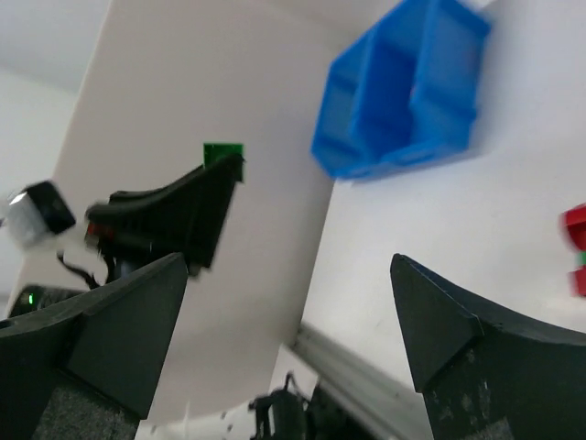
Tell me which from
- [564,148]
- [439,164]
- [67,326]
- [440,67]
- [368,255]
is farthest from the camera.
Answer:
[368,255]

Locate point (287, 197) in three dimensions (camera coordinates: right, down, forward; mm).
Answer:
(-32, -46, 830)

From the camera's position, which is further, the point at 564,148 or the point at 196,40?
the point at 196,40

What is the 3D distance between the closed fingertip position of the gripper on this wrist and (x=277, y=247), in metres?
0.676

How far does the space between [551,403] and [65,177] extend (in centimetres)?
77.7

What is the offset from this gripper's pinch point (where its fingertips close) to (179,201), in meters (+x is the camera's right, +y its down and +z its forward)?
(-0.081, -0.031, 0.109)

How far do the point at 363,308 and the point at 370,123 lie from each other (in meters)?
0.306

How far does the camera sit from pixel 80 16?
3.002 ft

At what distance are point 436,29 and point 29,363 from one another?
0.508 meters

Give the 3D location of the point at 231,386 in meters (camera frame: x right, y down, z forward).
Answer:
(-0.153, 0.370, 0.783)

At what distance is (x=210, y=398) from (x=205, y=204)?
0.651m

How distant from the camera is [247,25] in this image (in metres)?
0.795

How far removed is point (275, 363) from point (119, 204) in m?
0.658

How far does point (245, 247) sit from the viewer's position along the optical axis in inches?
31.30

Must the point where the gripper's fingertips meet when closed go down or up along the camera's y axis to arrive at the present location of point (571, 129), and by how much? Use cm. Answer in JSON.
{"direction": "up", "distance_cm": 11.1}

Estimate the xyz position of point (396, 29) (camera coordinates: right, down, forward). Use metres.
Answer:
(0.157, -0.310, 0.589)

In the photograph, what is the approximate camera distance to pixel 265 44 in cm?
81.0

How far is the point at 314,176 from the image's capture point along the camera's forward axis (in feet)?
2.805

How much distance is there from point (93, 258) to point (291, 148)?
46.5cm

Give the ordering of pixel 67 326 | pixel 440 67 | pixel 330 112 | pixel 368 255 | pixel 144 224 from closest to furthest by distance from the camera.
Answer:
pixel 67 326 < pixel 144 224 < pixel 440 67 < pixel 368 255 < pixel 330 112

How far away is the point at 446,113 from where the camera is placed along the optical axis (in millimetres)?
452

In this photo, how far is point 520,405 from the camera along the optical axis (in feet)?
0.206

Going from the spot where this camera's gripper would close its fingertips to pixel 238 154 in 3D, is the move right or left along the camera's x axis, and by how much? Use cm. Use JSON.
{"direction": "left", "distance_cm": 3.9}

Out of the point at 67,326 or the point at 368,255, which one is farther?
the point at 368,255

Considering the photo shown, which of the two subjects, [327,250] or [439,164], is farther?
[327,250]

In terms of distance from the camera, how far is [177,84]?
0.740m

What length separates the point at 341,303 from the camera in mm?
674
